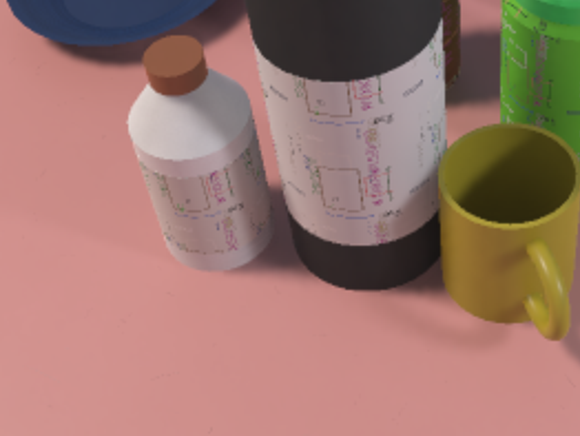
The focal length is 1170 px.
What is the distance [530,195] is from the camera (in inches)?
24.36

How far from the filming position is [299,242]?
627 millimetres

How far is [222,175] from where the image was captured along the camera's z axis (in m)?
0.593

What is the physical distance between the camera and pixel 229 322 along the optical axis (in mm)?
625

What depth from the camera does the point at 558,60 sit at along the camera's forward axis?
0.594 metres

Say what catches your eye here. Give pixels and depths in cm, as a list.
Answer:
- mug [510,255]: 55.8 cm

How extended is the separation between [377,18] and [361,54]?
0.019 meters

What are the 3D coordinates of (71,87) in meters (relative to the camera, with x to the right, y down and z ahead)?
(-0.143, -0.085, 0.762)

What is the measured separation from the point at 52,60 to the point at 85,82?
0.036m

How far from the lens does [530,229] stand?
1.782 ft

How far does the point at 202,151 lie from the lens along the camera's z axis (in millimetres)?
578

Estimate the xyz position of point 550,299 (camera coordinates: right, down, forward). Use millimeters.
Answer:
(120, 38, 537)

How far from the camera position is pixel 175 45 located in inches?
22.55
